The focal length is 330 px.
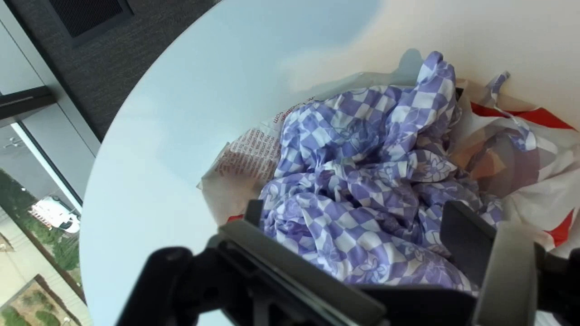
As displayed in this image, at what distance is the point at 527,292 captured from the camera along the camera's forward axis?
84 millimetres

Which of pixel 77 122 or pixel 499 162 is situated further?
pixel 77 122

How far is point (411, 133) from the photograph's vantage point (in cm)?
25.7

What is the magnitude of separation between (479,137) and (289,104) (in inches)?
7.41

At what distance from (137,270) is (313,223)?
0.341 metres

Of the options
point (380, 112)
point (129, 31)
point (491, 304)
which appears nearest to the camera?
point (491, 304)

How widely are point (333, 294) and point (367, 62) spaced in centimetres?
28.1

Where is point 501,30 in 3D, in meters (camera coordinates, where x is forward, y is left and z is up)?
(0.292, -0.186, 0.118)

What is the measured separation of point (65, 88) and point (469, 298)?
146.0 centimetres

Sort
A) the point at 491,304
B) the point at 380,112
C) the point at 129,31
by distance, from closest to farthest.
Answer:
1. the point at 491,304
2. the point at 380,112
3. the point at 129,31

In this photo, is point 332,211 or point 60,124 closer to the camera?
point 332,211

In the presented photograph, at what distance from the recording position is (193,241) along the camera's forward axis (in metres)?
0.455

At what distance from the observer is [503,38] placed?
0.295m

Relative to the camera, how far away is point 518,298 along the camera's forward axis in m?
0.082

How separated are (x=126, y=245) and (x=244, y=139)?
0.861 feet

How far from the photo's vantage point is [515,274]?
0.092 metres

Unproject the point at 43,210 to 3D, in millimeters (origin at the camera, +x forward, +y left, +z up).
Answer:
(1421, 1055, -197)

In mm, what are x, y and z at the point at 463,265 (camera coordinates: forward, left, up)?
(142, -74, -43)

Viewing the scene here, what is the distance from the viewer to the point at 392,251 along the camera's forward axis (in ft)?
0.788

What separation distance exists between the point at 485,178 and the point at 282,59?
241mm

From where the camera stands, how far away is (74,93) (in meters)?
1.232

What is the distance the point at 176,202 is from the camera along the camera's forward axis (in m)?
0.431
